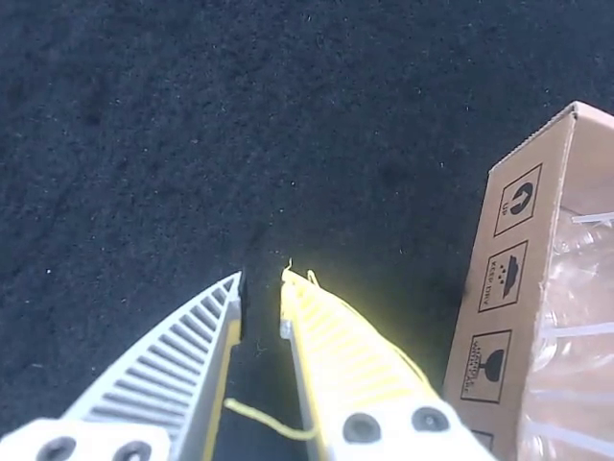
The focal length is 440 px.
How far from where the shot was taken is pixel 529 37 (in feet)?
0.77

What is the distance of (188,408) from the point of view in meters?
0.08

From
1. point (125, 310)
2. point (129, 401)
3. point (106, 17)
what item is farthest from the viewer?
point (106, 17)

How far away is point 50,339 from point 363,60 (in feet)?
0.58

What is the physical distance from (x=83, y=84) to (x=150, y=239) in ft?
0.24

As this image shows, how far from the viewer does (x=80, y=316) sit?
0.15m

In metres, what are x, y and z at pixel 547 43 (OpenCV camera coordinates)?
(0.136, -0.098, 0.237)

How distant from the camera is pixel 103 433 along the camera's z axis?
0.07 m

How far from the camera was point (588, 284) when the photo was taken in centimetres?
18.6

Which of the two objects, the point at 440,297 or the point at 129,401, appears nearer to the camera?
the point at 129,401

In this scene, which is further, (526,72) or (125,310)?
(526,72)

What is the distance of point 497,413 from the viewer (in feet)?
0.40

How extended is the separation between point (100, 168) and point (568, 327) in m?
0.20

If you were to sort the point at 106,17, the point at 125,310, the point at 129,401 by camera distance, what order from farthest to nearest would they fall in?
1. the point at 106,17
2. the point at 125,310
3. the point at 129,401

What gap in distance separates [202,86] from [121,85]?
3.4cm

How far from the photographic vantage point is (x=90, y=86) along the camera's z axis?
0.602 feet

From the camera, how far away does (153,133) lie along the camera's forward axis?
18.1 cm

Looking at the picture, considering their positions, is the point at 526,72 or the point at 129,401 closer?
the point at 129,401

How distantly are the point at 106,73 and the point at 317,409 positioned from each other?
167mm

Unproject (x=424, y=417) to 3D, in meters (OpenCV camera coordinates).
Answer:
(0.023, 0.035, 0.079)

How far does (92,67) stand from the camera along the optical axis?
0.613 feet

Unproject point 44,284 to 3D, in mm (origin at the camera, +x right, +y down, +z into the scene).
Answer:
(-89, 21, 154)

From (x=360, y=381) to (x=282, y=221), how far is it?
9.4cm
